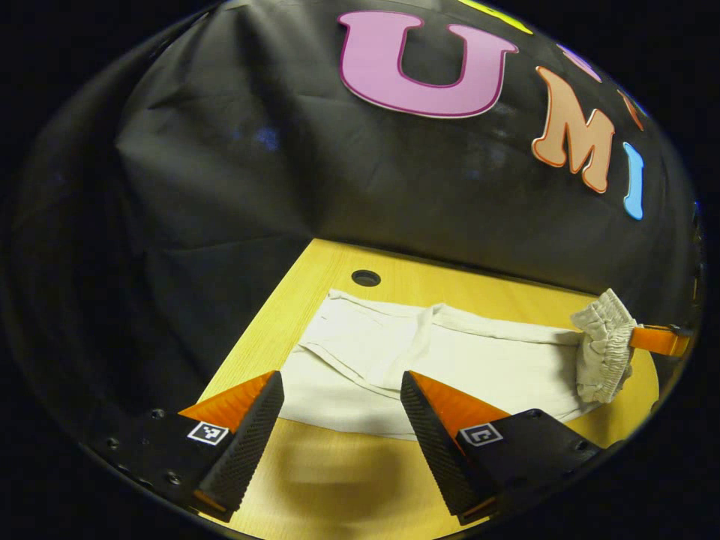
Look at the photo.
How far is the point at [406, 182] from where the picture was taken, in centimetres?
Around 40.9cm.
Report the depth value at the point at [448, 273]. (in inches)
Looks like 19.2in.
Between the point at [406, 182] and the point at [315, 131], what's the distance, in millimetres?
About 197mm apart.
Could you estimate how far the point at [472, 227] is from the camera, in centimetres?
44.7cm.
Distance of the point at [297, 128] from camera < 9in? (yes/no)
no
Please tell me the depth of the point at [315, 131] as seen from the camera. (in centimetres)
35.8cm, roughly.
